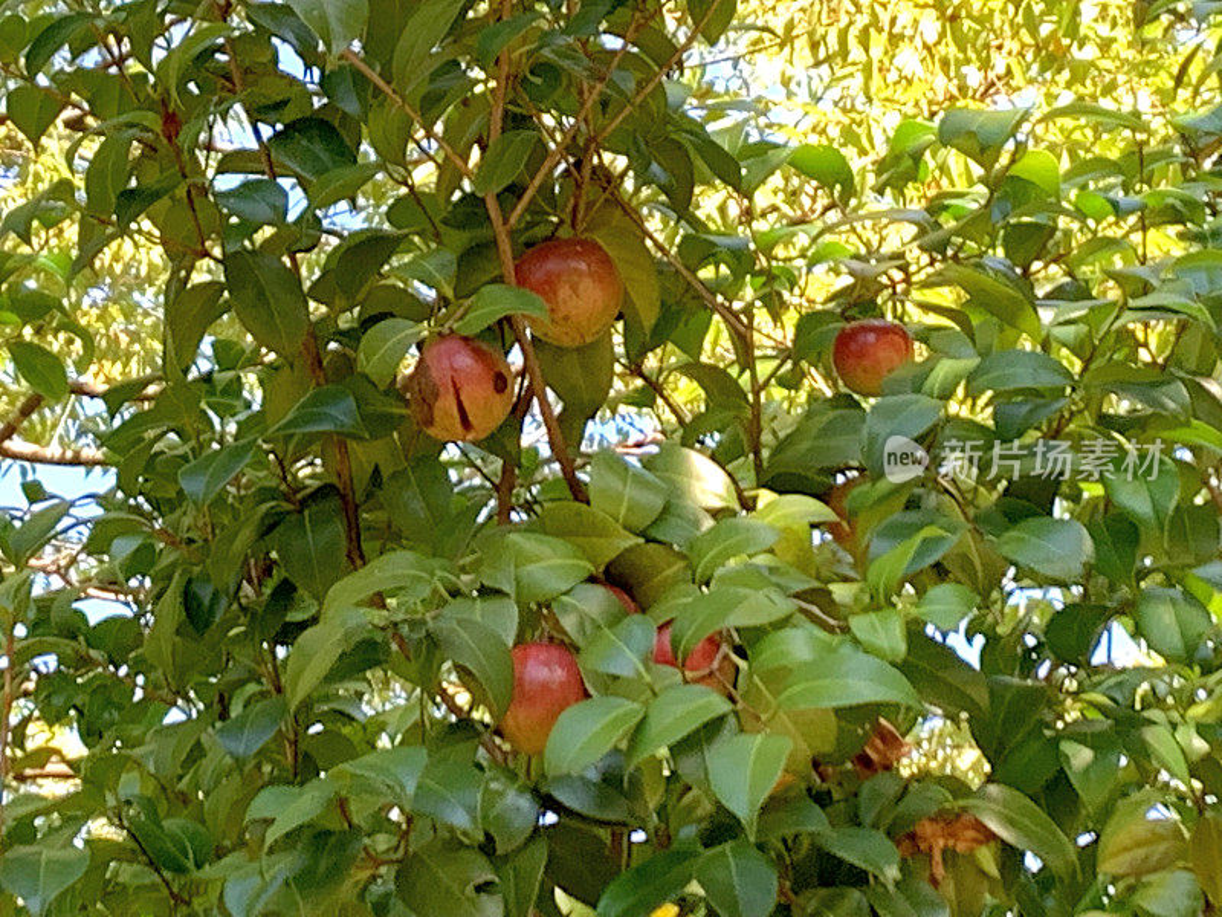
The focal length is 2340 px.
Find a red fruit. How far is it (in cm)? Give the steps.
Location: (539, 694)
Edge pixels: (520, 751), (558, 644)
Span in pixels = sqrt((558 - 520)**2 + (751 - 644)**2) = 114 px
Physical span ~ 6.3 cm
Depth = focal length * physical span / span in pixels = 2340 * 6.3 / 114 = 129.3 cm
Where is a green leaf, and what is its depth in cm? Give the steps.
Location: (846, 682)
Edge pixels: (787, 683), (908, 682)
Span in pixels = sqrt((908 - 787)**2 + (683 - 682)**2) = 121 px
Physical span ~ 6.0 cm
Depth = focal length * physical span / span in pixels = 2340 * 6.0 / 121 = 116.0 cm
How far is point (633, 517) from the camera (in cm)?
133.5
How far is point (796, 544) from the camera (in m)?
1.38
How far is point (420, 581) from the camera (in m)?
1.28
